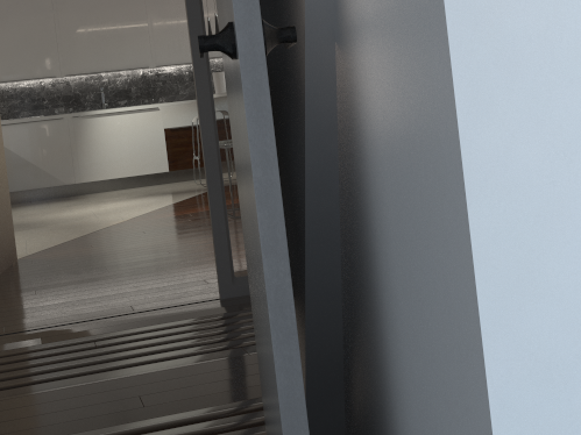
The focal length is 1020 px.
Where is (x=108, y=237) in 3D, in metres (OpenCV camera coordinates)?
(-1.34, 0.14, 7.65)

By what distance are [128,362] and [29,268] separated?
2990 millimetres

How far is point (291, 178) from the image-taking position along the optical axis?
2125 mm

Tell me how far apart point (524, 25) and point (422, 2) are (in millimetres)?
126

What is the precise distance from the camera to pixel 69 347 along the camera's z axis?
408cm

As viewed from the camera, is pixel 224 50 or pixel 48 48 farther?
pixel 48 48

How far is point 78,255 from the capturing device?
685cm

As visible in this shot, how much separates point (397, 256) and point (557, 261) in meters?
0.43

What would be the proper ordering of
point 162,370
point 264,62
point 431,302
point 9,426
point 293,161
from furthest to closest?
point 162,370
point 9,426
point 293,161
point 264,62
point 431,302

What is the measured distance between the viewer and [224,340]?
388 cm

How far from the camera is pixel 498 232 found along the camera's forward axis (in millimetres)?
971

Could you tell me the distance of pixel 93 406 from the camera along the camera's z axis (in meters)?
3.21

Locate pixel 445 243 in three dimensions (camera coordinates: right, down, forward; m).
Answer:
(0.16, 0.03, 1.09)

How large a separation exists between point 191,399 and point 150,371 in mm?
432

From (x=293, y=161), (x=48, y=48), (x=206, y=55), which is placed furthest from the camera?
(x=48, y=48)

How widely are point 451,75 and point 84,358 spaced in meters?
3.11

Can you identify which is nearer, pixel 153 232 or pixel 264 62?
pixel 264 62

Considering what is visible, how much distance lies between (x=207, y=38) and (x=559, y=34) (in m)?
0.74

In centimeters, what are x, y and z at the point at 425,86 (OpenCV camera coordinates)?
(14, -14, 108)

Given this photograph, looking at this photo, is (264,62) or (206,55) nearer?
(264,62)

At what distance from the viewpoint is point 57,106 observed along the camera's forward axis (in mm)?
12953

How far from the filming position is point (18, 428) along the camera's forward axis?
10.1 ft

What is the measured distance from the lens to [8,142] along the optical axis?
1218 cm
